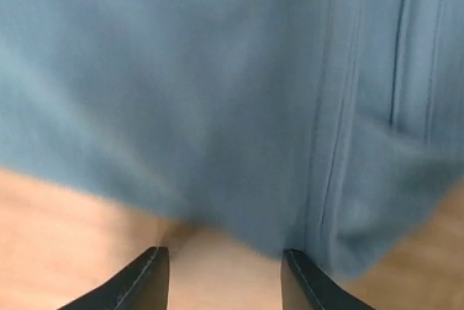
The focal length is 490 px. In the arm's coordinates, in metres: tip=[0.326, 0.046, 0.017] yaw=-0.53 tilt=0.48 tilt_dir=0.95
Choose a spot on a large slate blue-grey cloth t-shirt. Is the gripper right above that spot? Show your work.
Large slate blue-grey cloth t-shirt: at (275, 74)
Going straight down, the gripper lands at: (220, 251)
Gap right in the image ≈ 0.015 m
Gap up in the image ≈ 0.055 m
Image right, in the arm's axes = (cos(yaw), sin(yaw)) = (cos(-0.53), sin(-0.53)) = (0.863, -0.506)
Image up, in the arm's axes = (-sin(yaw), cos(yaw)) = (0.506, 0.863)
Move = gap right × image right + gap up × image up = 0.015 × (0.863, -0.506) + 0.055 × (0.506, 0.863) = (0.041, 0.040) m
New position = tip + move = (0.326, 0.046) + (0.041, 0.040) = (0.367, 0.086) m
Length of the move = √(0.041² + 0.040²) = 0.057 m
Lined up (within 0.02 m)? 0.057 ≥ 0.02, so no
